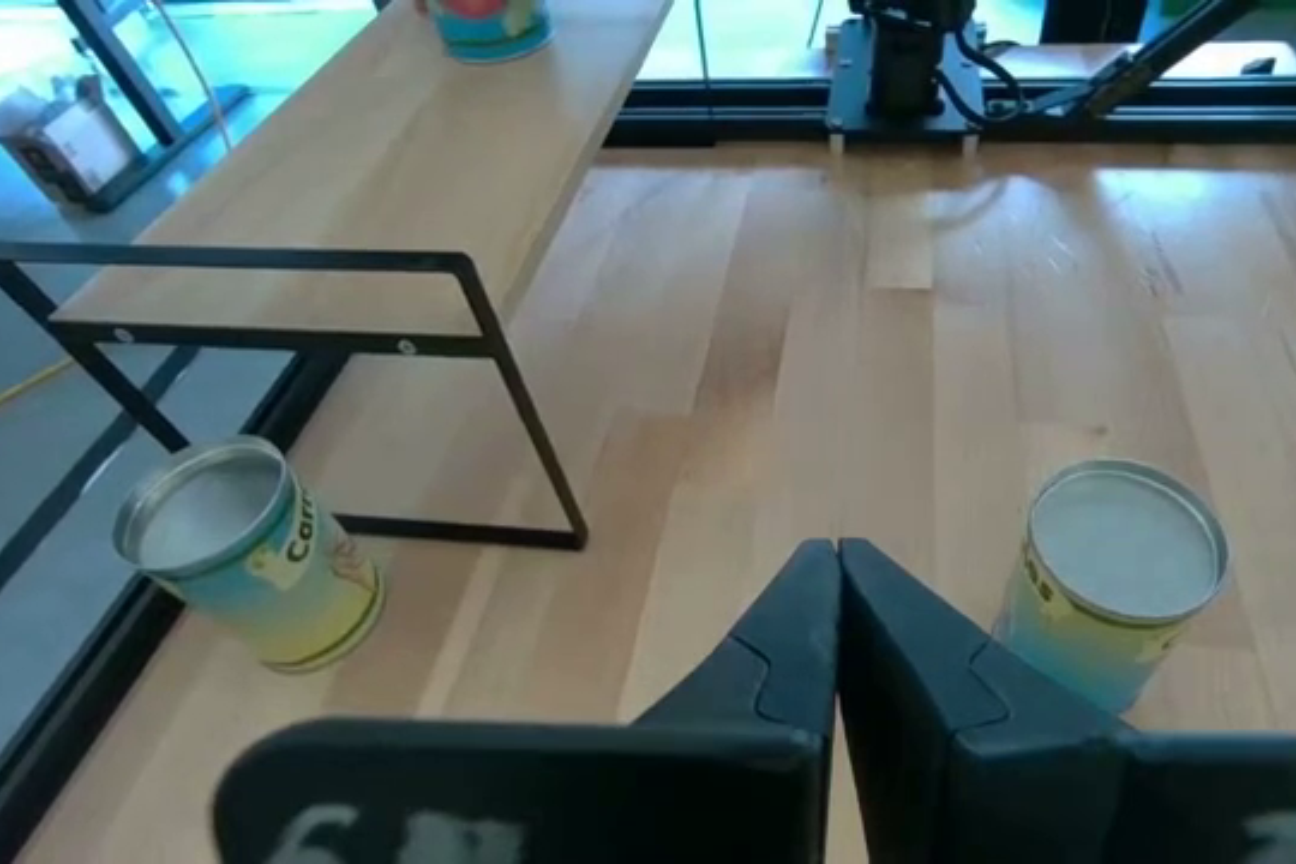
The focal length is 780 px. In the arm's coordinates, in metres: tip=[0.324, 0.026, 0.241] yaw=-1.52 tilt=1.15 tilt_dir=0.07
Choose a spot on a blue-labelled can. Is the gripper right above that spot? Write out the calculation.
Blue-labelled can: pixel (226, 529)
Where the gripper would land: below the picture
Offset right in the picture ≈ -0.239 m
Offset up in the picture ≈ 0.138 m
Picture right, in the arm's axes = (cos(yaw), sin(yaw)) = (cos(-1.52), sin(-1.52)) = (0.051, -0.999)
Picture up, in the arm's axes = (-sin(yaw), cos(yaw)) = (0.999, 0.051)
Move = offset right × picture right + offset up × picture up = -0.239 × (0.051, -0.999) + 0.138 × (0.999, 0.051) = (0.126, 0.246) m
Goal = tip + move = (0.324, 0.026) + (0.126, 0.246) = (0.450, 0.272) m
Distance to move = √(0.126² + 0.246²) = 0.276 m
Lined up (within 0.02 m)? 0.276 ≥ 0.02, so no
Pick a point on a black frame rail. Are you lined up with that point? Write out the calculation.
Black frame rail: pixel (82, 337)
Where the gripper would land: below the picture
Offset right in the picture ≈ -0.301 m
Offset up in the picture ≈ 0.198 m
Picture right, in the arm's axes = (cos(yaw), sin(yaw)) = (cos(-1.52), sin(-1.52)) = (0.051, -0.999)
Picture up, in the arm's axes = (-sin(yaw), cos(yaw)) = (0.999, 0.051)
Move = offset right × picture right + offset up × picture up = -0.301 × (0.051, -0.999) + 0.198 × (0.999, 0.051) = (0.182, 0.311) m
Goal = tip + move = (0.324, 0.026) + (0.182, 0.311) = (0.506, 0.337) m
Distance to move = √(0.182² + 0.311²) = 0.360 m
Lined up (within 0.02 m)? 0.360 ≥ 0.02, so no
